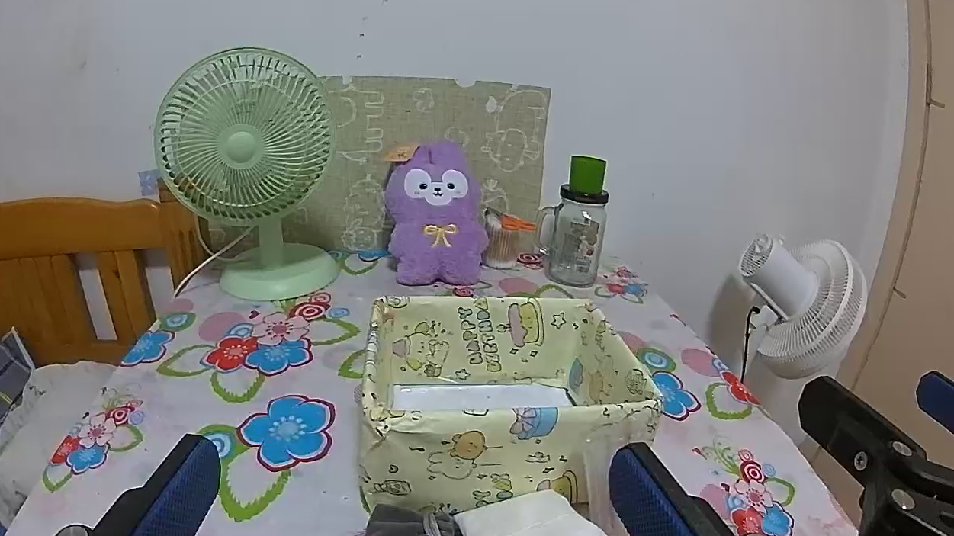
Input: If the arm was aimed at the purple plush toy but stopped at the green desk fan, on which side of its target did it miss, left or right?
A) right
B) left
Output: B
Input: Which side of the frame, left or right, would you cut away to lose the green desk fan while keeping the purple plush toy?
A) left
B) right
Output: A
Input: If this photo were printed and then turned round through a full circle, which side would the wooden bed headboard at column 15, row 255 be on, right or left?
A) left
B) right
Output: A
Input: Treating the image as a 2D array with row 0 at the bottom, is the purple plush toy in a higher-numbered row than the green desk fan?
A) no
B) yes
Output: A
